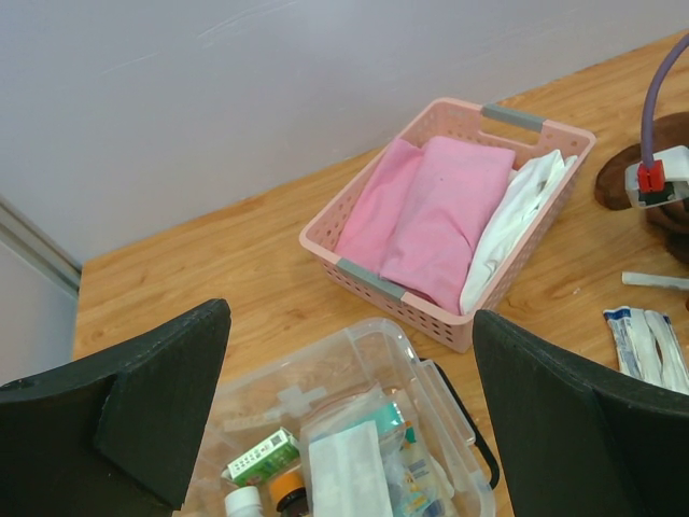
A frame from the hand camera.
Q: I need the actual distance from the spot at (116, 114) to the spot at (557, 59), not the on-screen one. Answer in mm. No need to be exact.
A: 646 millimeters
Q: depth from camera for the spot at (116, 114)
Answer in mm. No need to be exact.
A: 507 millimeters
Q: What's the spatial distance between the spot at (420, 285) and the spot at (654, 406)? Answer in mm. No need to be exact.
A: 321 millimeters
Q: what depth is the spot at (420, 285) at
Answer in mm. No need to be exact.
A: 385 millimeters
